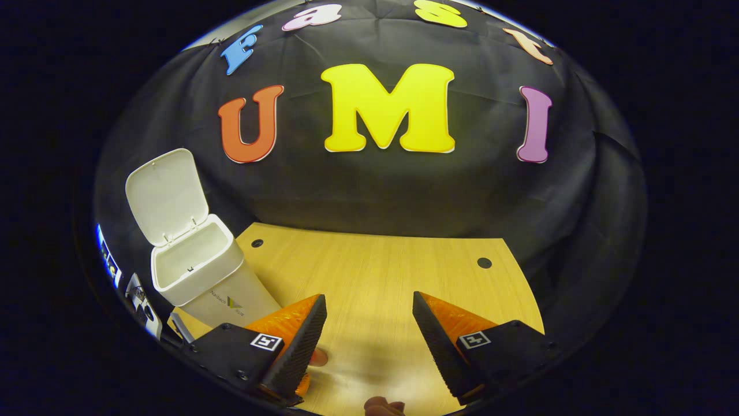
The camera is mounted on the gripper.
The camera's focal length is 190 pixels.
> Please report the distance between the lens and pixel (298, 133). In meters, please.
0.471
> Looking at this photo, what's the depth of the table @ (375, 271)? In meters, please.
0.515
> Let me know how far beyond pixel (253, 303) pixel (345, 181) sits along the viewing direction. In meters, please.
0.293
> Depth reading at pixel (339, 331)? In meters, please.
0.337
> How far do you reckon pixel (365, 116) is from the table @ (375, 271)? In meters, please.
0.492
